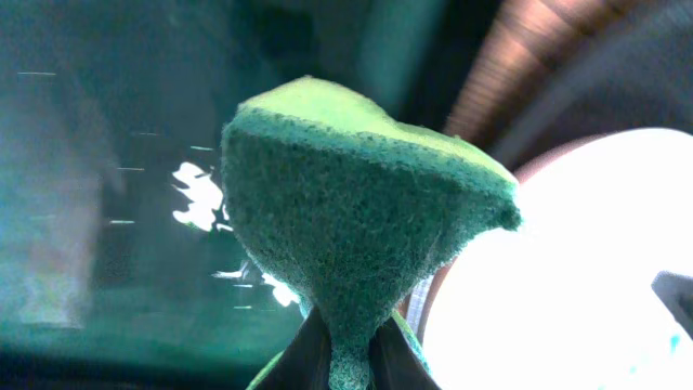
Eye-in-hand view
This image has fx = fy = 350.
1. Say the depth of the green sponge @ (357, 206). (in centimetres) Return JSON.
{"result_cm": 7.3}
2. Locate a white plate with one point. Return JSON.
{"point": [574, 272]}
